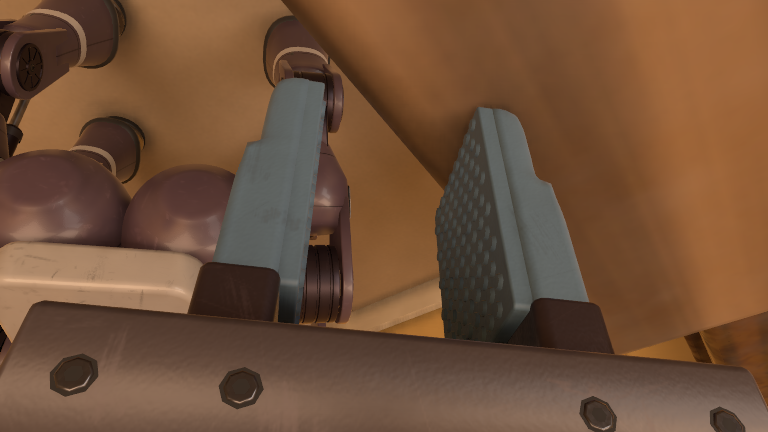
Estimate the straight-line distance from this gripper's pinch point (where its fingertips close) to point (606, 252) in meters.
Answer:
0.080

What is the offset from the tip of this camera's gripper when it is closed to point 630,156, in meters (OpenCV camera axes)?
(0.061, -0.001, 0.003)

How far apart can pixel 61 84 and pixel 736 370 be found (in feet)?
3.804

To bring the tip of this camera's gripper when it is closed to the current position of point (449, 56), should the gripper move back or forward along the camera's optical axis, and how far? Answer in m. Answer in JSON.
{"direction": "back", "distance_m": 0.022}

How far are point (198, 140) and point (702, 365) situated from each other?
1.146 metres

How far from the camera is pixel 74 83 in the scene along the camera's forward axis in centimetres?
100.0

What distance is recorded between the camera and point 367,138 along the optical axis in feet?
3.765

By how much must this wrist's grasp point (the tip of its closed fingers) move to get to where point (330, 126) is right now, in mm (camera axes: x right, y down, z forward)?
(-71, -104, 580)

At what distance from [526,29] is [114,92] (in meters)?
1.079

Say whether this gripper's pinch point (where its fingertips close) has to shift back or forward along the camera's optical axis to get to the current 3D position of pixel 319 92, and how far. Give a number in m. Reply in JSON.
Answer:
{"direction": "back", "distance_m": 0.019}

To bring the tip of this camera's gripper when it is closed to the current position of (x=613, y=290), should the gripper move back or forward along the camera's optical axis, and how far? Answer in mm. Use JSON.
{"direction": "forward", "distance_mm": 51}

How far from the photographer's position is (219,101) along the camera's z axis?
3.450 feet

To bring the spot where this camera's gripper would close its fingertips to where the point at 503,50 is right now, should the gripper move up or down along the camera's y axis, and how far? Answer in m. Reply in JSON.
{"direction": "up", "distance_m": 0.019}

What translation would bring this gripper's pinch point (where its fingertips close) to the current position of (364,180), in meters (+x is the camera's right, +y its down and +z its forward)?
(-0.046, -0.067, 1.112)

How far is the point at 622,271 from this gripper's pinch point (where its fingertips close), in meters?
0.093

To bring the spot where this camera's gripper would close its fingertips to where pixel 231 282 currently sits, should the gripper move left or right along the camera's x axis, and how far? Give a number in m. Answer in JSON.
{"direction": "left", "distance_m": 0.022}

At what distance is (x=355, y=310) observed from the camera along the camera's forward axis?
5.487 feet

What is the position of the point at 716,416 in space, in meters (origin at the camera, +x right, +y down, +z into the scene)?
(0.043, 0.026, 0.069)

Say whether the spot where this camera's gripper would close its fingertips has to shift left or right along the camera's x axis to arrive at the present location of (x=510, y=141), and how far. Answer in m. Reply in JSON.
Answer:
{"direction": "right", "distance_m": 0.025}

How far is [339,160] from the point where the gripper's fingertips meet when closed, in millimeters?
1070
